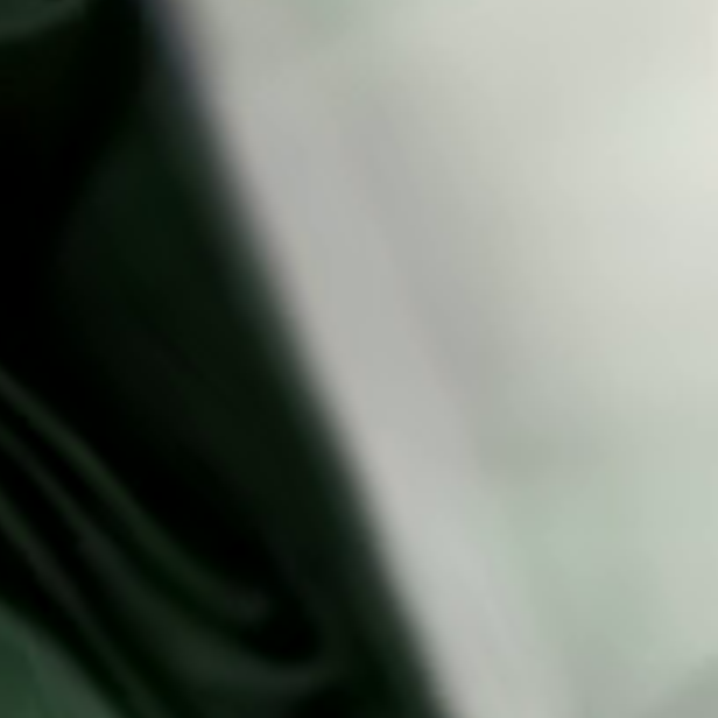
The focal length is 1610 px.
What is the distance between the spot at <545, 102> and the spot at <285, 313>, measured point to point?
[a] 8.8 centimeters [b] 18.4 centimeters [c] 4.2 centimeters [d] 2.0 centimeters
c
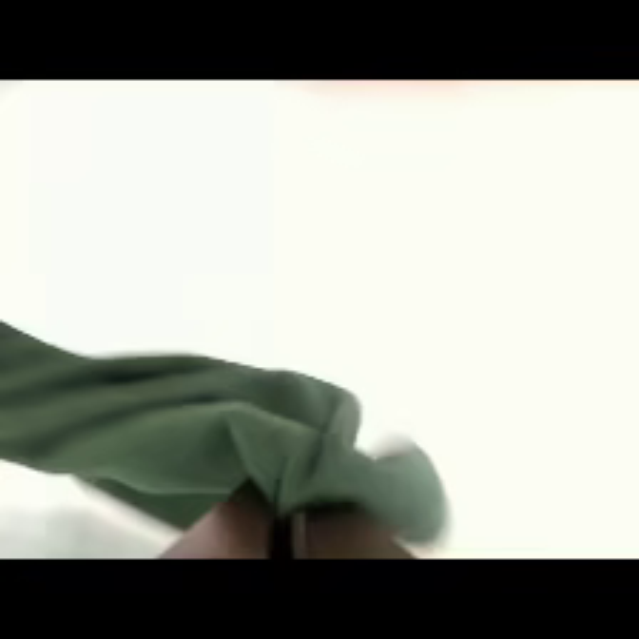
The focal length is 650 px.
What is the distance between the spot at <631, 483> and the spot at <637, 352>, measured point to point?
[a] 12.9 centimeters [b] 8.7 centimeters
b
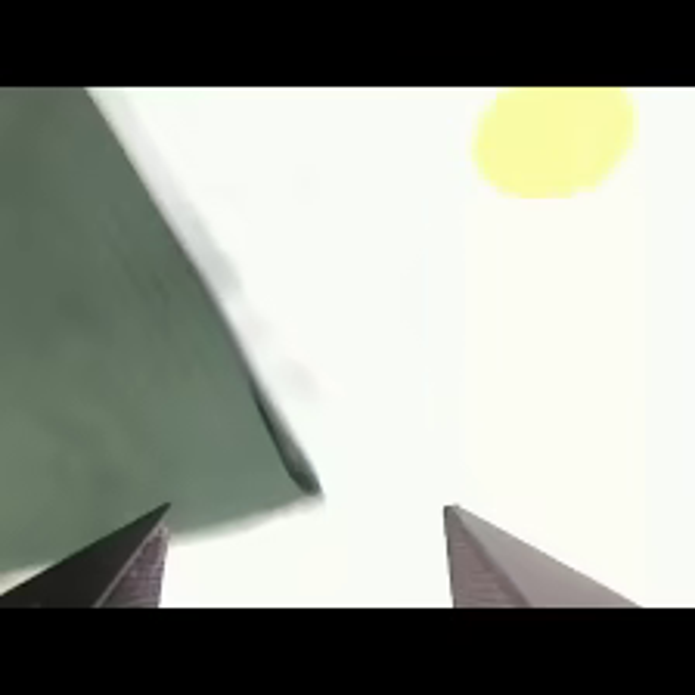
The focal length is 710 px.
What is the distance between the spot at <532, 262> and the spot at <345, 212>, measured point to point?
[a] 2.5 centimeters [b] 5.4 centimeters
b
